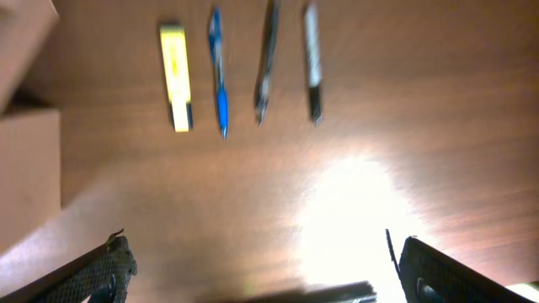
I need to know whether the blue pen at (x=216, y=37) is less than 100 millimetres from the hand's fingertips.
no
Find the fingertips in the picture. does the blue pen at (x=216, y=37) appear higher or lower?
higher
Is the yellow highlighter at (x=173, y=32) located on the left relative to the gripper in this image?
yes
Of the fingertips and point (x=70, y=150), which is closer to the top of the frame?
point (x=70, y=150)
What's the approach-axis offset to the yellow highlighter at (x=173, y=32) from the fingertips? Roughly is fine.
approx. 10 inches
